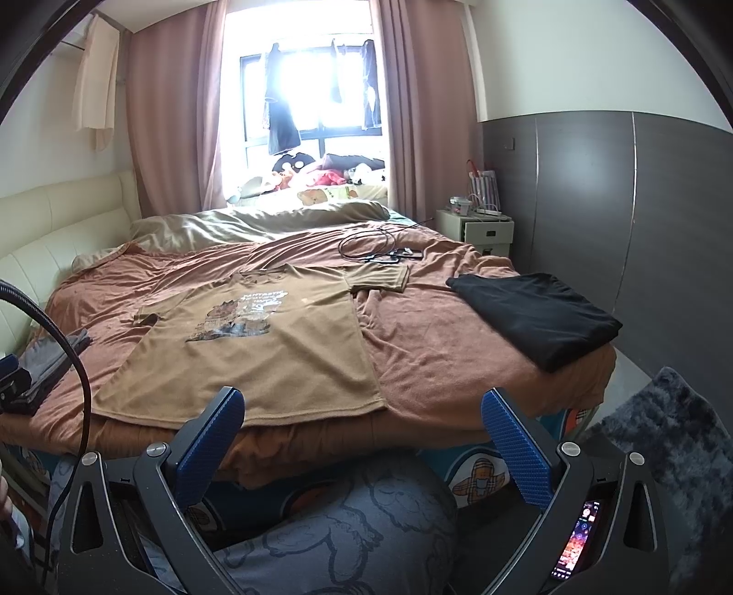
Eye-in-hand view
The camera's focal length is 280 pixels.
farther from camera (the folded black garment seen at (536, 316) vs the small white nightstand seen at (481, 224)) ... The small white nightstand
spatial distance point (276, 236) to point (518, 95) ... 1.8 m
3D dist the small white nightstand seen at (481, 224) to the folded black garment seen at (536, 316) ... 1.3 m
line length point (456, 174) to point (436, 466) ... 2.0 m
